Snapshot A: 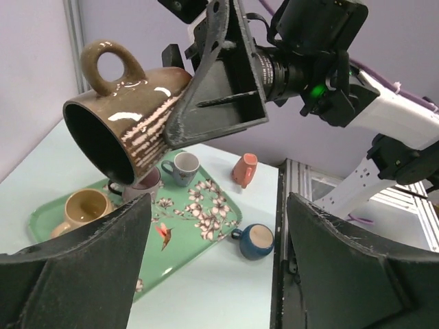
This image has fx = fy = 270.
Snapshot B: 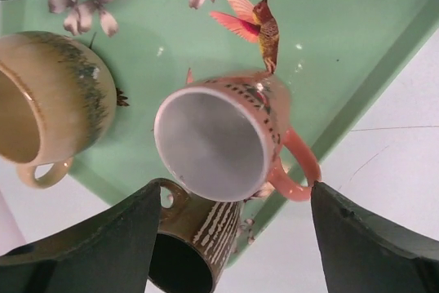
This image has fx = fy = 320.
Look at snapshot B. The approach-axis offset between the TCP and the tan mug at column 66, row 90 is 9.3 cm.
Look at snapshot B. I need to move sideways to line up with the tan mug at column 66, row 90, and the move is 12.0 cm to the left.
